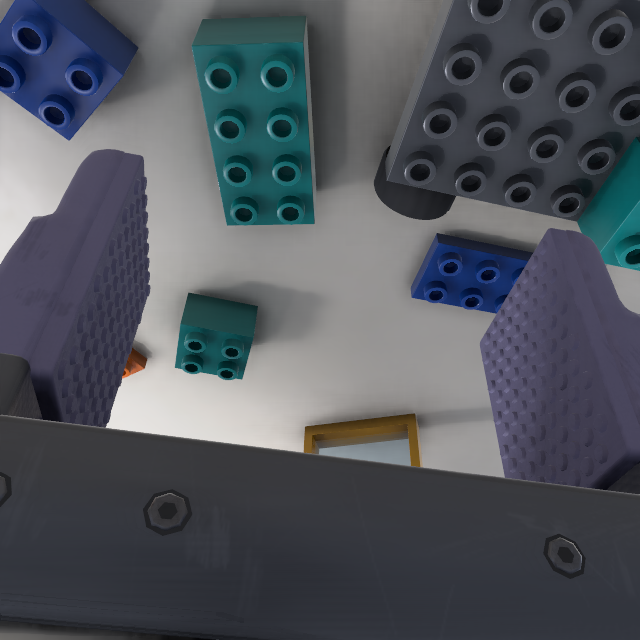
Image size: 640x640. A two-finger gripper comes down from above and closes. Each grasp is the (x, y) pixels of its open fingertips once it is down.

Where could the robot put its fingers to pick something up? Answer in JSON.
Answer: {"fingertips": [[157, 318], [275, 340]]}

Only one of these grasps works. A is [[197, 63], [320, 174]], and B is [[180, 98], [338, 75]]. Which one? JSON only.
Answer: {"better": "B", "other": "too_narrow"}

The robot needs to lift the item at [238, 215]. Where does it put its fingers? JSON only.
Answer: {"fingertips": [[182, 123], [345, 122]]}

